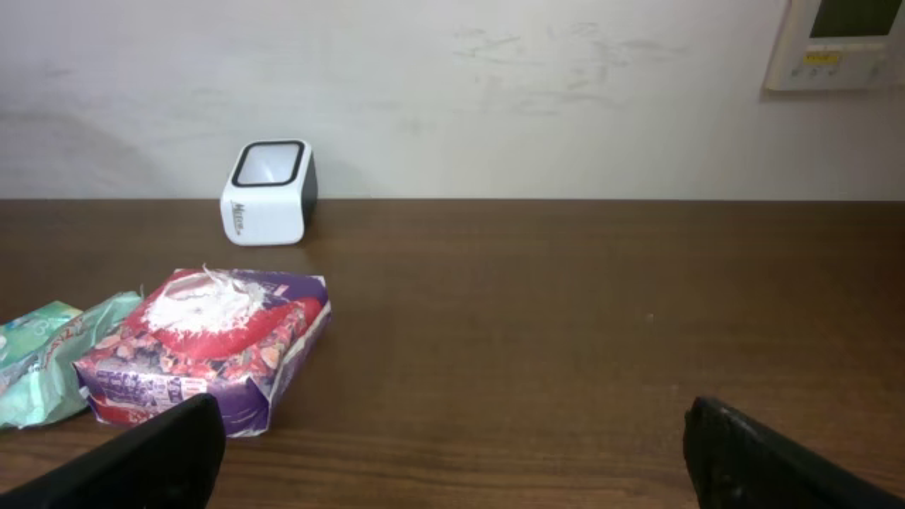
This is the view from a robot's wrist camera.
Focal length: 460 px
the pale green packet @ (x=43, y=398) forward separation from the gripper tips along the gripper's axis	14.6 centimetres.
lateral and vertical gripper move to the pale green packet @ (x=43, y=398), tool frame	25.3 centimetres left, 12.8 centimetres down.
